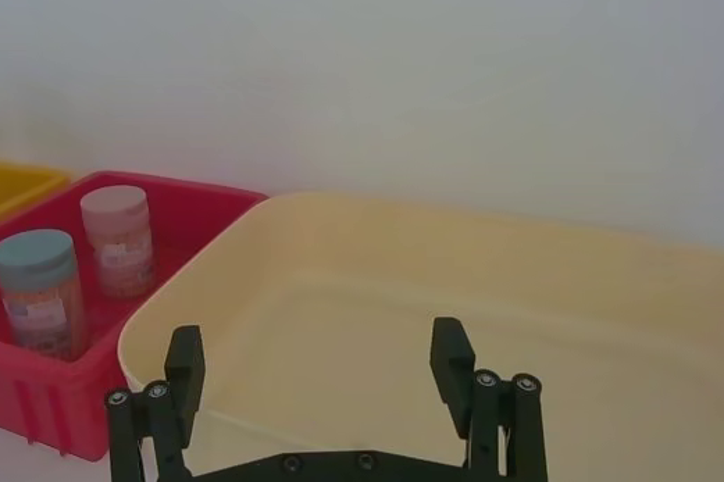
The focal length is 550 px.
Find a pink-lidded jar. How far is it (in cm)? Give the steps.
Pixel: (116, 210)
Edges: (112, 186), (124, 296)
Span in pixels = sqrt((124 - 112)^2 + (296 - 186)^2) = 111 px
Real span: about 8.8 cm
Depth = focal length * real span / span in pixels = 550 * 8.8 / 111 = 43.6 cm
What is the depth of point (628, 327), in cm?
39.2
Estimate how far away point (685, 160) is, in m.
0.367
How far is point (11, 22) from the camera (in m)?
0.495
